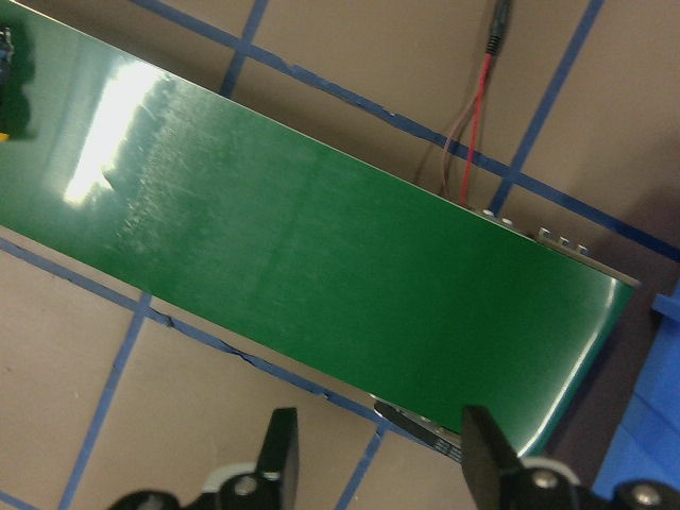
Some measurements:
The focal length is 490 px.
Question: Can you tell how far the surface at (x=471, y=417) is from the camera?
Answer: 0.146 m

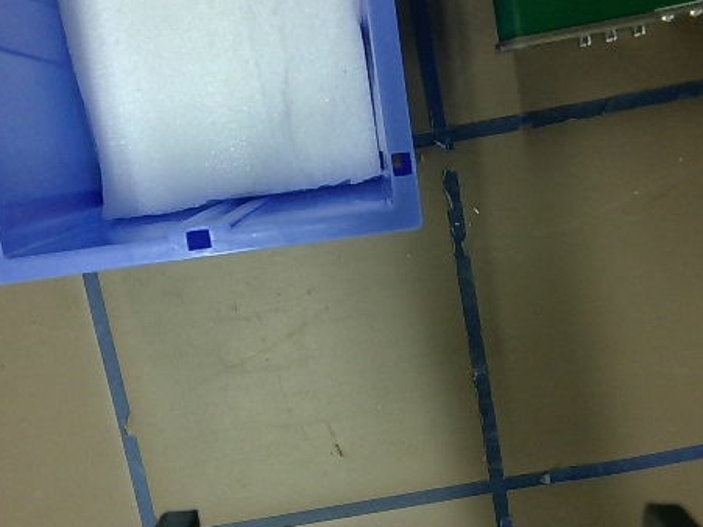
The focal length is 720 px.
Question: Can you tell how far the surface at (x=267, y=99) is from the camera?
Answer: 0.421 m

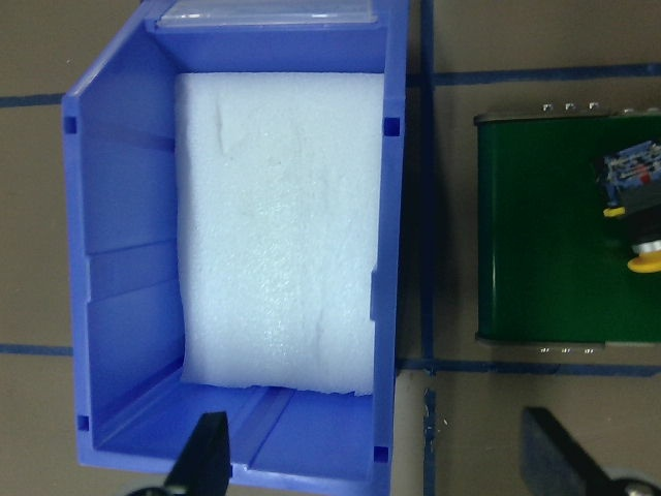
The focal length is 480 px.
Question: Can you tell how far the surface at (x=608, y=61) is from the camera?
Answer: 0.363 m

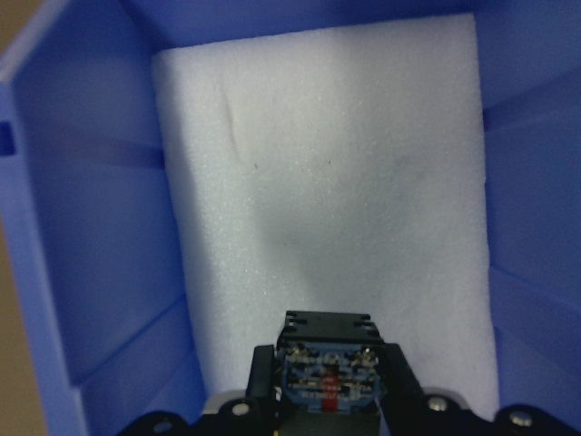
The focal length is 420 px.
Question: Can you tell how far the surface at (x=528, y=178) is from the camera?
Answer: 0.184 m

